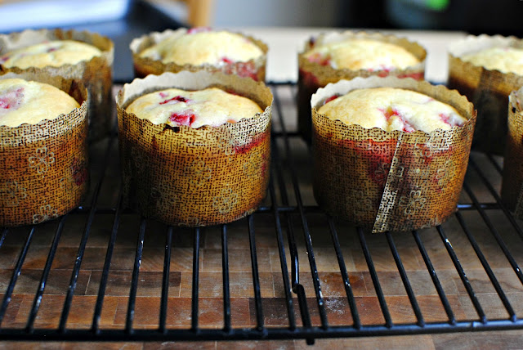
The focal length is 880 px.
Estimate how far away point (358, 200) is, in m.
0.398
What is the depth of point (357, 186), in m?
0.395
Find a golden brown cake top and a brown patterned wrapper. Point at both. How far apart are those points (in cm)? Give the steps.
Golden brown cake top: pixel (391, 110), depth ≈ 41.1 cm
Brown patterned wrapper: pixel (390, 163), depth ≈ 38.5 cm
Offset across the image ≈ 2.6 cm
Depth offset = 41.1 - 38.5 = 2.6 cm
Straight-line distance = √(offset across the image² + depth offset²) = √(2.6² + 2.6²) = 3.7 cm
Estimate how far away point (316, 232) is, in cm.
42.4
